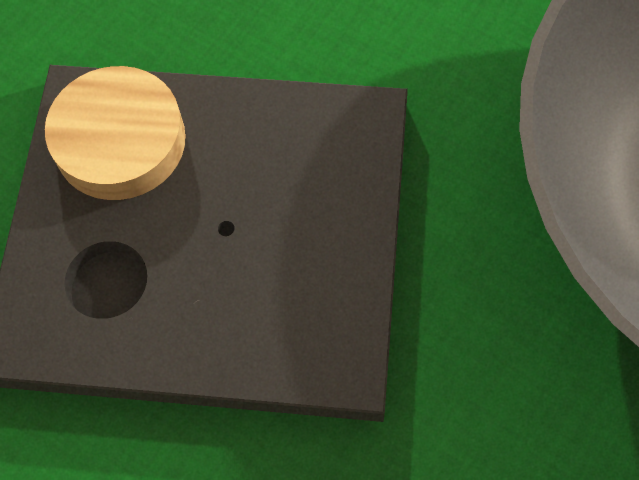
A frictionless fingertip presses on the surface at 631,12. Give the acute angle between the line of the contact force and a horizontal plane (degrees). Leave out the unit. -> 44
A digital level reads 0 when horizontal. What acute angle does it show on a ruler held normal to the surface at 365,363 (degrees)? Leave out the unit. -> 90
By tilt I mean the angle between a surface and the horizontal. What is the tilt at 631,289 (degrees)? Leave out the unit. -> 42
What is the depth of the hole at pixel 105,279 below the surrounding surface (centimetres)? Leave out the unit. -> 0.7
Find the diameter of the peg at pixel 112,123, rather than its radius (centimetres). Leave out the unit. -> 3.6
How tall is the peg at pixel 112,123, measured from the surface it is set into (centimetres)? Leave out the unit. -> 1.0
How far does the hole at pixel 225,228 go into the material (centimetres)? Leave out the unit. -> 0.4
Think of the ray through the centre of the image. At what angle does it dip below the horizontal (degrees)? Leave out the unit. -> 67
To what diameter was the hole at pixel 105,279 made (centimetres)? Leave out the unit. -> 2.1
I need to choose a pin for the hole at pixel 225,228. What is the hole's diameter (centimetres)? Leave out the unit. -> 0.4
